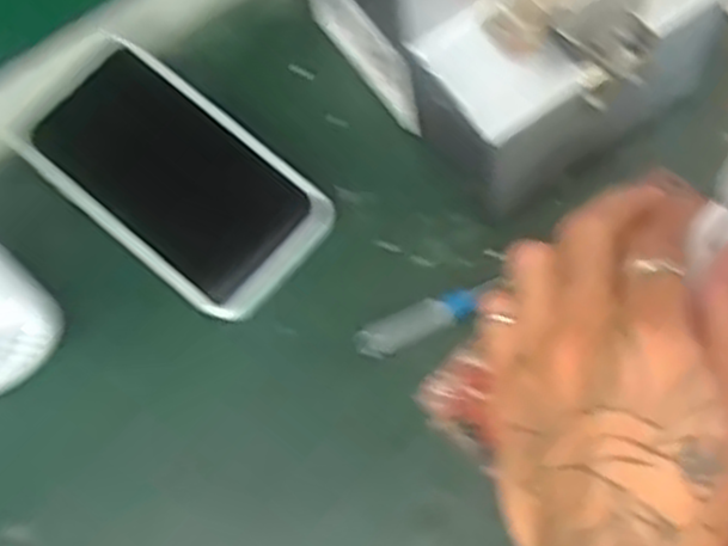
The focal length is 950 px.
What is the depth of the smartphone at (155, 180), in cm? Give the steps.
Edge pixels: (68, 89), (289, 278)
True span across the line of sight ≈ 13.6 cm
Span in the image = sqrt((289 - 68)^2 + (278 - 89)^2) = 291 px
Distance = focal length * true span / span in the image = 950 * 13.6 / 291 = 44.4 cm
